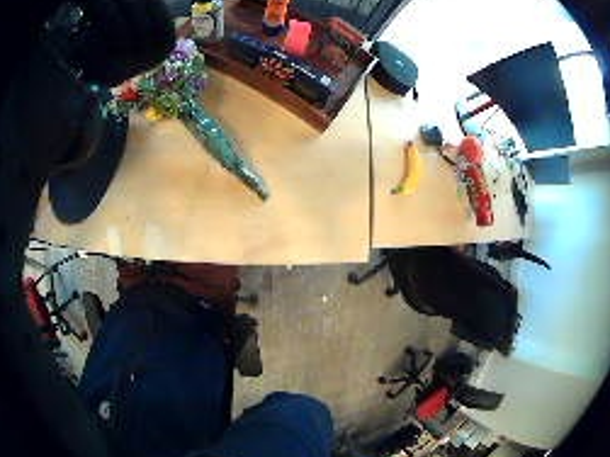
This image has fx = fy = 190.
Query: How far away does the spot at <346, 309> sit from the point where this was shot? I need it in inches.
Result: 52.8
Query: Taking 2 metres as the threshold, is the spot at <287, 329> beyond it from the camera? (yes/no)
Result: No.
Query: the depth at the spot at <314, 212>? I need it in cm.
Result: 37.6
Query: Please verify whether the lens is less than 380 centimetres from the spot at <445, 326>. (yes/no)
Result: Yes.
